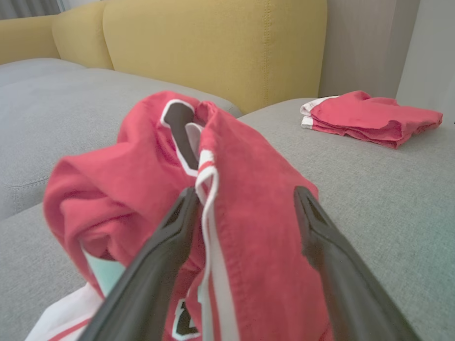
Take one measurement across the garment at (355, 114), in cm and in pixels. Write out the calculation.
Actual size: about 17.9 cm
Endpoints: (306, 103), (424, 130)
Size in pixels = sqrt((424 - 306)^2 + (130 - 103)^2) = 121 px
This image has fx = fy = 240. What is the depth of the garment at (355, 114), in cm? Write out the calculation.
Distance = focal length * actual size / size in pixels = 240 * 17.9 / 121 = 35.5 cm
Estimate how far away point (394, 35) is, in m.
0.693
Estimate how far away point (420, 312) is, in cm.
14.3
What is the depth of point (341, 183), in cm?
24.7
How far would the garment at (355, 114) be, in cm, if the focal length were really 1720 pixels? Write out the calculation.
Distance = focal length * actual size / size in pixels = 1720 * 17.9 / 121 = 254.4 cm
